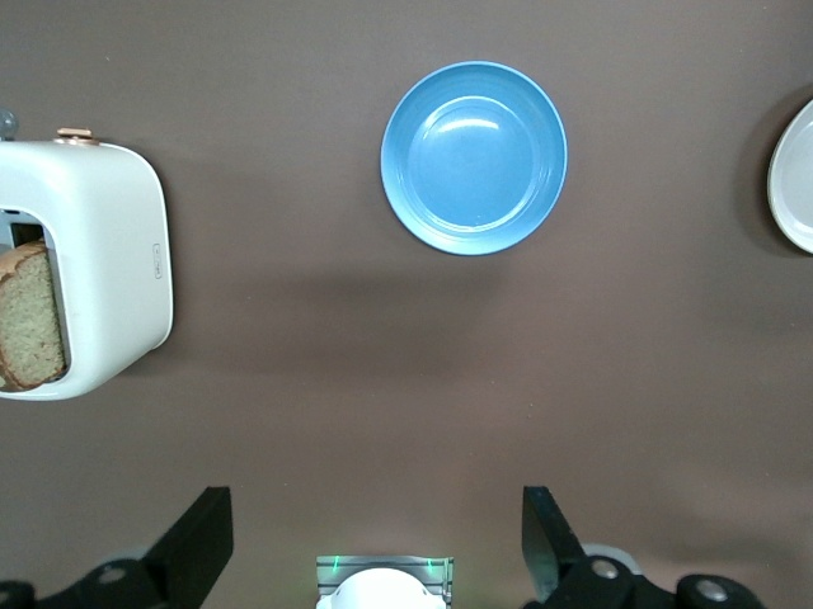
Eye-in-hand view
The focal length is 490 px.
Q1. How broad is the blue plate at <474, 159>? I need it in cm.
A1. My estimate is 20.0 cm.

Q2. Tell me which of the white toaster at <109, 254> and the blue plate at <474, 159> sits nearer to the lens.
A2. The white toaster, it seems.

